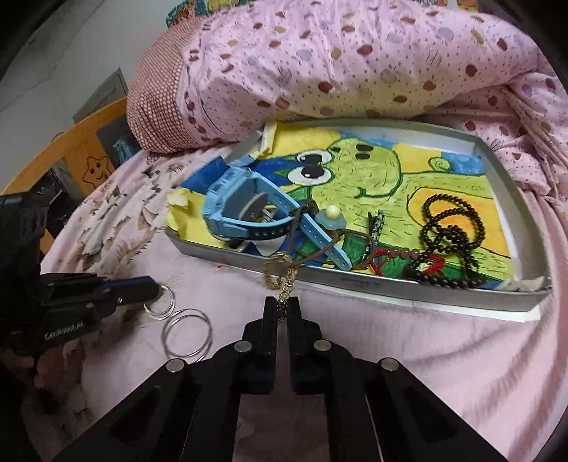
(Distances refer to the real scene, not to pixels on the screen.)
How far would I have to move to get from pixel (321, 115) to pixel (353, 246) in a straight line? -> About 21.6 cm
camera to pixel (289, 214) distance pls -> About 15.1 cm
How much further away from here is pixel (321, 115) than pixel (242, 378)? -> About 20.7 cm
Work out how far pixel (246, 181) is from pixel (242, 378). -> About 13.5 cm
